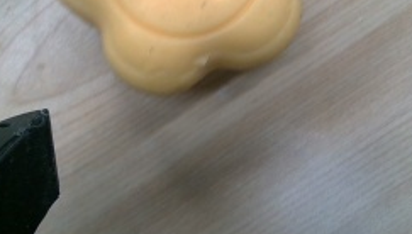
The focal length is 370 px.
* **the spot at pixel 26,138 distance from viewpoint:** 8 cm
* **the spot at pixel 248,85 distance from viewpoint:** 12 cm
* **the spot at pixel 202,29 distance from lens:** 9 cm
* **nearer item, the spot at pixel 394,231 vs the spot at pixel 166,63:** the spot at pixel 166,63
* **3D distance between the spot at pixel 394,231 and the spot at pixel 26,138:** 12 cm
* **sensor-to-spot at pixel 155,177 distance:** 12 cm
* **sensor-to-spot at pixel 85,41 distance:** 12 cm
